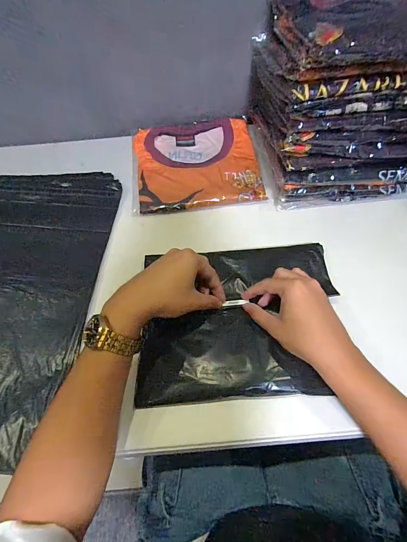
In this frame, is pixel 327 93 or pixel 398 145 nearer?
pixel 327 93

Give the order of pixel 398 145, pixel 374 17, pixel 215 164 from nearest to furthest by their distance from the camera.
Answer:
pixel 374 17 → pixel 398 145 → pixel 215 164

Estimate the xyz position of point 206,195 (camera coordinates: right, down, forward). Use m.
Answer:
(0.005, -0.140, 0.525)

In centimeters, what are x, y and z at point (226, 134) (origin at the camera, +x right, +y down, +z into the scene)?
(4.7, -28.7, 60.0)

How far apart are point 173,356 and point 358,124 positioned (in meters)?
0.432

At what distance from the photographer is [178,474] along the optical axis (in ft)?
1.483

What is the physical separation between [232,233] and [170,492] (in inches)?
17.02

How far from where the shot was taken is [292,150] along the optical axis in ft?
1.468

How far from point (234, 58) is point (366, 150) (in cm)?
31.7

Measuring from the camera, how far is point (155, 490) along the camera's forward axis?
1.487 ft

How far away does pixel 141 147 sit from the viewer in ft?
1.947

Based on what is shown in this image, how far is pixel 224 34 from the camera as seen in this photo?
1.753 feet

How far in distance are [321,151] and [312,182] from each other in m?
0.050

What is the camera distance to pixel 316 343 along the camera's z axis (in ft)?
1.062

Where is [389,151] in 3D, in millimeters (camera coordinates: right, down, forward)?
(294, -190, 453)

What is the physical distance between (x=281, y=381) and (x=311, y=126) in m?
0.360

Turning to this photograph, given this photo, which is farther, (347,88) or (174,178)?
(174,178)

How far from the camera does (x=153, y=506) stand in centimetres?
44.0

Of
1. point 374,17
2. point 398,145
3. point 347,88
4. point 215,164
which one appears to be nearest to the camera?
point 374,17

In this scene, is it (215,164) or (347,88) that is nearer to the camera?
(347,88)

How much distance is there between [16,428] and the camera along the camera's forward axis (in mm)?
345

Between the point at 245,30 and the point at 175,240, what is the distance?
0.409 metres

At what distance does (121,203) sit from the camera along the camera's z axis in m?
0.537
